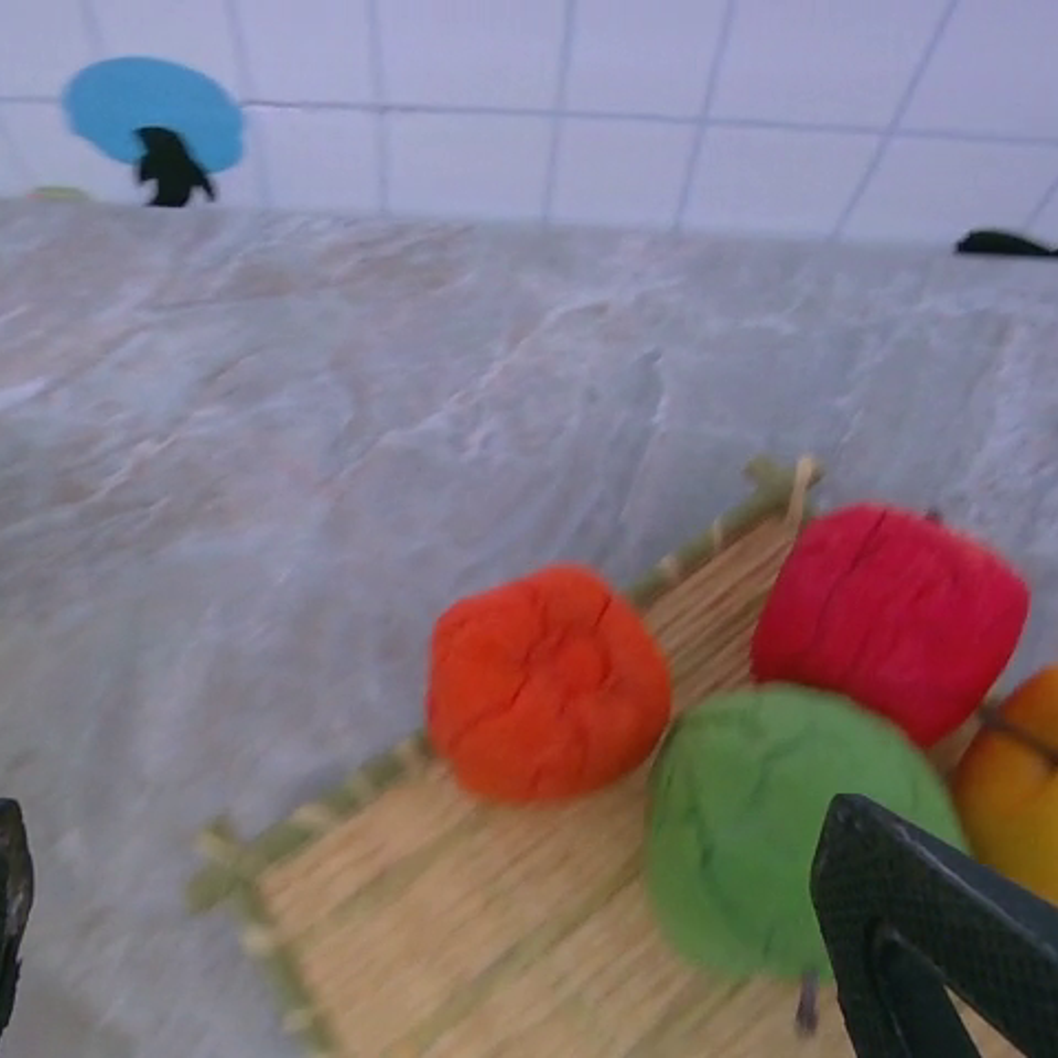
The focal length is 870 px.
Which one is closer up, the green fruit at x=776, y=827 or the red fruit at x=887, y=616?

the green fruit

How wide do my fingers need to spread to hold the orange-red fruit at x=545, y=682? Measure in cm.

6.2 cm

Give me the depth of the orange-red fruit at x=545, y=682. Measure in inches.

8.1 in

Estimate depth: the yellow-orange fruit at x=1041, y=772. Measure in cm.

18.4 cm

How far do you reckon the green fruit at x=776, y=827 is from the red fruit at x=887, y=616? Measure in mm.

63 mm

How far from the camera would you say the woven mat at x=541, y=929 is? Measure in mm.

225 mm

